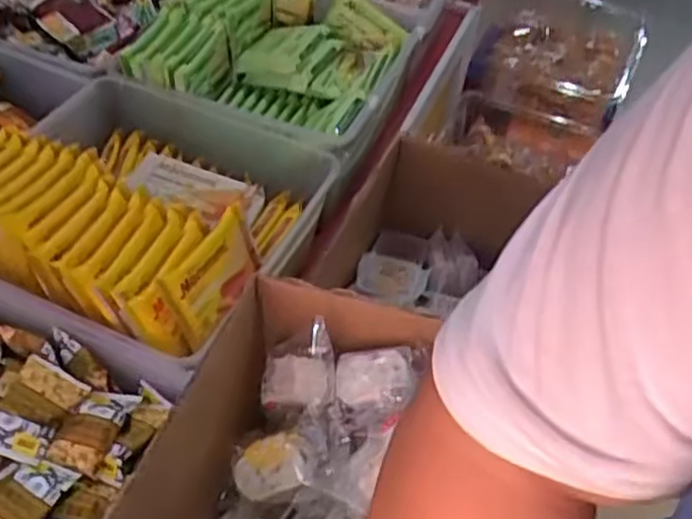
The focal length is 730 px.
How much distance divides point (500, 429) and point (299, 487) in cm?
27.7

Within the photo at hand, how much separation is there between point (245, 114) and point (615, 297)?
61.5 centimetres

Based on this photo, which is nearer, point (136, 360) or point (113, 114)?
point (136, 360)

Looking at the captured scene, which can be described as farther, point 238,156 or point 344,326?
point 238,156

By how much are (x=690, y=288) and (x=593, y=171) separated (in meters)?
0.058

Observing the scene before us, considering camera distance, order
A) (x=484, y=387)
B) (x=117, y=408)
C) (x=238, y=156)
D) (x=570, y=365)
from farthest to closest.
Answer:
(x=238, y=156), (x=117, y=408), (x=484, y=387), (x=570, y=365)

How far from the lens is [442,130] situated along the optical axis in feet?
4.497

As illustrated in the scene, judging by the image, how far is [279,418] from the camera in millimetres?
575

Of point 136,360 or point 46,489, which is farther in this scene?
point 136,360

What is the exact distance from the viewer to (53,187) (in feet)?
2.080

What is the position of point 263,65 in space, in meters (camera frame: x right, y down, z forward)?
(-0.101, -0.236, 0.887)

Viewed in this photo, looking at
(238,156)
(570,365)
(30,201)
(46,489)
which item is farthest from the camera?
(238,156)

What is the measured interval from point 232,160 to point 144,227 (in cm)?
20.5

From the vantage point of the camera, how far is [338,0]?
93.6 centimetres

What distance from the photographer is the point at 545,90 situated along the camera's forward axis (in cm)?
156.0

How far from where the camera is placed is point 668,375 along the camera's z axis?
0.212 meters

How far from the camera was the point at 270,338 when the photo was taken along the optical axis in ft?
1.918

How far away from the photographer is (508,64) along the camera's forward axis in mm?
1557

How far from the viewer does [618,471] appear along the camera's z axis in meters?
0.245

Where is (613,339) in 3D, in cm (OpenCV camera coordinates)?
(8.0, 2.4, 22.0)

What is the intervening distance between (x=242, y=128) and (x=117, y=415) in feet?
1.159

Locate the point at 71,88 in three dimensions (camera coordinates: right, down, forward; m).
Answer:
(-0.310, -0.194, 0.818)

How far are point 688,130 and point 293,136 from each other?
1.933 ft
